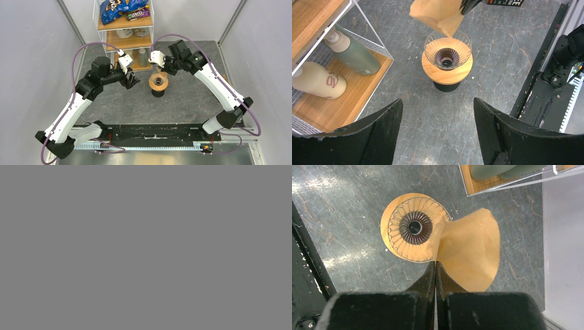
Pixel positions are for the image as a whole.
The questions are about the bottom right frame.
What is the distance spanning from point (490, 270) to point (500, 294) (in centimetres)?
14.0

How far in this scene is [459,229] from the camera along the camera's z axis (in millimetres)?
154

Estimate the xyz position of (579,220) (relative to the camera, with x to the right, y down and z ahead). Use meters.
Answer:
(0.433, -0.084, 0.448)

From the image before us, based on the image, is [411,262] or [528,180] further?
[528,180]

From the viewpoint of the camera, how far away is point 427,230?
272 mm

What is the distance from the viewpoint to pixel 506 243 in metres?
0.511

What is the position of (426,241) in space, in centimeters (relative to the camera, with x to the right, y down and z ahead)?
(-2.1, -1.1, 27.4)

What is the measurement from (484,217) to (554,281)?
2.018ft

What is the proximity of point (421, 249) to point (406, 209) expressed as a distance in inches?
2.97

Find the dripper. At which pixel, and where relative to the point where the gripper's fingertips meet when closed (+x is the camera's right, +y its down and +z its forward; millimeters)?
(410, 228), offset (-45, -52, 116)

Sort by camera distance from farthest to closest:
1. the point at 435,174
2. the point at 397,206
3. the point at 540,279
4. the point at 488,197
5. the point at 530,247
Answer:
1. the point at 540,279
2. the point at 530,247
3. the point at 488,197
4. the point at 435,174
5. the point at 397,206

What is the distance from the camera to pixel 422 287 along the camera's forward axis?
0.276ft

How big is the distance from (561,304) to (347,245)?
776 mm

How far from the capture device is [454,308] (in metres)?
0.032

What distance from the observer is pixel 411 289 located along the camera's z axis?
81mm

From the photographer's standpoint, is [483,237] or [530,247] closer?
[483,237]

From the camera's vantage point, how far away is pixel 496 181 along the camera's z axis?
0.436 meters

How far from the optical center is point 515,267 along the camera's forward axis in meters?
0.546

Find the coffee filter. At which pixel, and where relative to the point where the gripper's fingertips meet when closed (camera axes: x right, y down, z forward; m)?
(471,254), offset (0.039, -0.010, 0.011)
